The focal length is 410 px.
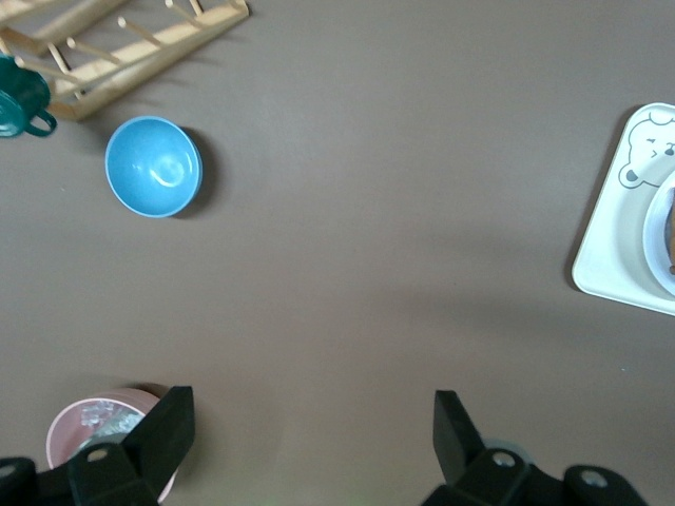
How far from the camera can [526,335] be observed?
2.004ft

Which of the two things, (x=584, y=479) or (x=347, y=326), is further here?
(x=347, y=326)

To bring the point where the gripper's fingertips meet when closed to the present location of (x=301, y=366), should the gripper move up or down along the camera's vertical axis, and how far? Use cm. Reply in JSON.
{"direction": "down", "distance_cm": 11.0}

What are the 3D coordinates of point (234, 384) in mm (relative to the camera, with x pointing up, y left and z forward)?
(-206, 172, 663)

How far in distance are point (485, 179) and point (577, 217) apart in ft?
0.463

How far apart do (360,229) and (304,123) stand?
17.0cm

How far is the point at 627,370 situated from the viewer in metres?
0.608

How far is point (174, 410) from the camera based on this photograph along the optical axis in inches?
5.22

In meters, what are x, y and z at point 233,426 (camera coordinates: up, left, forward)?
(-0.281, 0.178, 0.678)

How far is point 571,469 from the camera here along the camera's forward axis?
10.1 centimetres

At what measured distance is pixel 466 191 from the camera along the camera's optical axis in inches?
22.81

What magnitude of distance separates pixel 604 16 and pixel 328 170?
16.15 inches

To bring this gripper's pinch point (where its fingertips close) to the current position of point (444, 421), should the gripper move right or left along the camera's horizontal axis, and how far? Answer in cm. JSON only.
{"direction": "right", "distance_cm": 4.5}

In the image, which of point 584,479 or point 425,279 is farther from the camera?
point 425,279

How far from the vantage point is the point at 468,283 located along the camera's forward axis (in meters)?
0.603

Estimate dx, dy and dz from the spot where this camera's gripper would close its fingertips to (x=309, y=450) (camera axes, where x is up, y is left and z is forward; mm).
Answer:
(-258, 41, 511)

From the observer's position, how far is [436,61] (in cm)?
55.1

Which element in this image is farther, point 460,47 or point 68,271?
point 68,271

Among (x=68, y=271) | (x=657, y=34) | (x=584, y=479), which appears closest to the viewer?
(x=584, y=479)

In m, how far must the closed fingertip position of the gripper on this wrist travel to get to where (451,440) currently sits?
0.060

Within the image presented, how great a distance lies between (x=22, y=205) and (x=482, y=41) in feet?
2.375

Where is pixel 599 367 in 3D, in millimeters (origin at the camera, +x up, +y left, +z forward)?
(-165, -390, 611)

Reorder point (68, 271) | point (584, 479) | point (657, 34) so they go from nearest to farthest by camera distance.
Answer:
1. point (584, 479)
2. point (657, 34)
3. point (68, 271)

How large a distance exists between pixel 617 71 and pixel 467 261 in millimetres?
317

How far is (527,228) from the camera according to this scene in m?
0.582

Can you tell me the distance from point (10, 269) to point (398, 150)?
2.116ft

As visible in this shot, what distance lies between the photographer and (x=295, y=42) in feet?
1.839
